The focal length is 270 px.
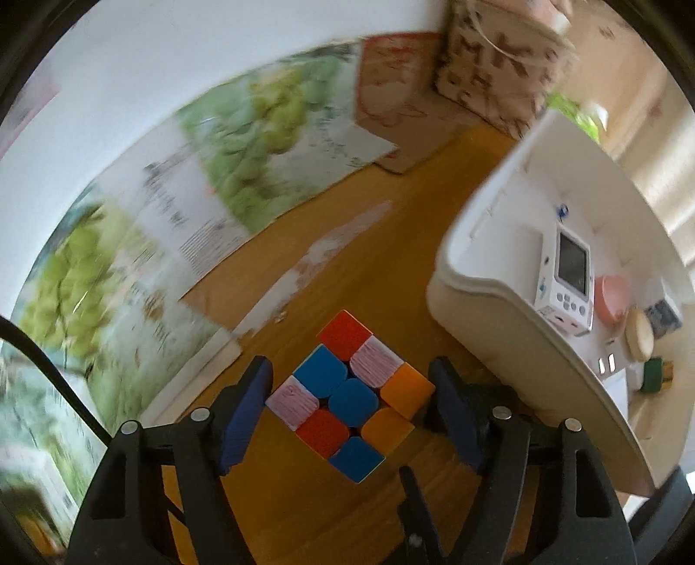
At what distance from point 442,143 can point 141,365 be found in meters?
0.345

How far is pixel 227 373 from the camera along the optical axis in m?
0.159

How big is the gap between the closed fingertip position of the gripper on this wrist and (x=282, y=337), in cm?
5.7

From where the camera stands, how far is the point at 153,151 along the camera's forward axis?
0.112m

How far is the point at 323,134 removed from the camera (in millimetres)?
222

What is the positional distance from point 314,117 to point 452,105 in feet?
0.676

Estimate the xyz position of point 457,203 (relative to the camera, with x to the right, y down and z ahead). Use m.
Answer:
(0.095, -0.076, 0.211)

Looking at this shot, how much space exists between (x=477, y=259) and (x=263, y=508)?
238 millimetres

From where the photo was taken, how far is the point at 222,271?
0.184m

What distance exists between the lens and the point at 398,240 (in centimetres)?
19.5

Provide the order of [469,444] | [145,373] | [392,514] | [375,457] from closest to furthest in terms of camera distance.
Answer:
[469,444] < [375,457] < [392,514] < [145,373]

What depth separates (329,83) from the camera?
0.570 ft

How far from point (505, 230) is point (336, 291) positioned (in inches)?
6.16

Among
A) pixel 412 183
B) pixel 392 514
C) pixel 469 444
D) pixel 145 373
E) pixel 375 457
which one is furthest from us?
pixel 412 183

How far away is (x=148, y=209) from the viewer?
136 millimetres

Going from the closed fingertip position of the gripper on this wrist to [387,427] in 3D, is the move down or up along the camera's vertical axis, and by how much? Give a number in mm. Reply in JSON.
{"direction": "down", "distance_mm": 22}

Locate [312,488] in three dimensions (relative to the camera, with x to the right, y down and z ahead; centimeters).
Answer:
(-2.2, 12.5, 13.4)

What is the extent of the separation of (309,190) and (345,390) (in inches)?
6.48

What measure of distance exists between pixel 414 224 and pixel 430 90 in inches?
9.81

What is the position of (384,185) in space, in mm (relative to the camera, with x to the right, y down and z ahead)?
(31, -89, 214)

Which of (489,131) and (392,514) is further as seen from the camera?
(489,131)

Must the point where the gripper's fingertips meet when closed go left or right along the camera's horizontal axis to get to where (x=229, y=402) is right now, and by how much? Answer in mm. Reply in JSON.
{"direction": "left", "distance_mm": 41}

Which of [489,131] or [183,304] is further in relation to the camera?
[489,131]

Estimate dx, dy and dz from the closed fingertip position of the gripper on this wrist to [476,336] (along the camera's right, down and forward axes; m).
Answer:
(0.073, -0.009, 0.007)

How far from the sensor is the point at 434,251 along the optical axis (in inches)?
7.60

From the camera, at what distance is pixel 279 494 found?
131mm

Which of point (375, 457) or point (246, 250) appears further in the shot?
point (246, 250)
